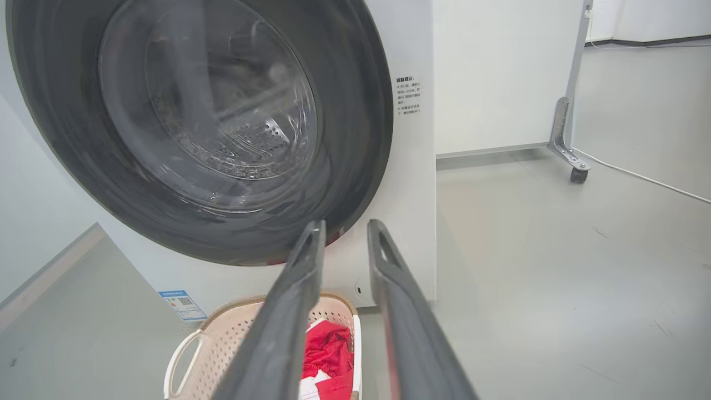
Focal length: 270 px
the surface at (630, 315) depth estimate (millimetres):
503
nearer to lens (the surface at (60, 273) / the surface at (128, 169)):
surface at (128, 169)
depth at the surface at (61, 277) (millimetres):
957
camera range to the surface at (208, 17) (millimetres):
320
